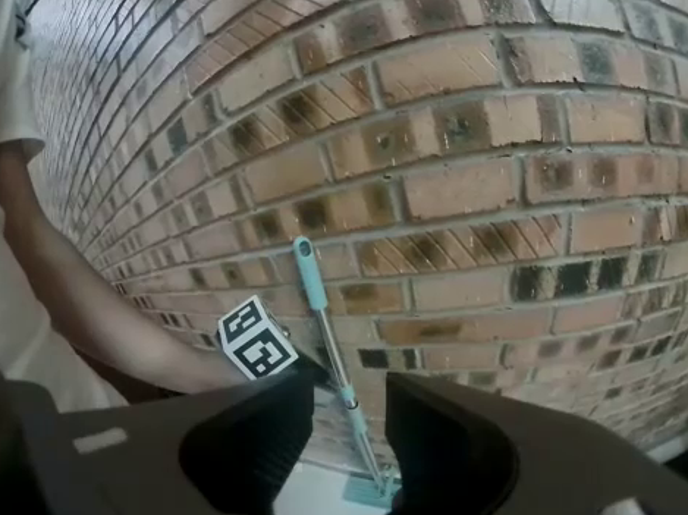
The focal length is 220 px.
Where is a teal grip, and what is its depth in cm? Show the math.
Position in the image: (307, 261)
Endpoints: (299, 236), (320, 310)
Apparent span = √((320 - 299)² + (310 - 236)²) = 77 px
Physical span ≈ 10.2 cm
Distance from the camera = focal length × physical span / apparent span = 220 × 10.2 / 77 = 29.1 cm
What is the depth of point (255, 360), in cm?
23.7
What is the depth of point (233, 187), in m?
0.27
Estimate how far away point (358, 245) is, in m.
0.26
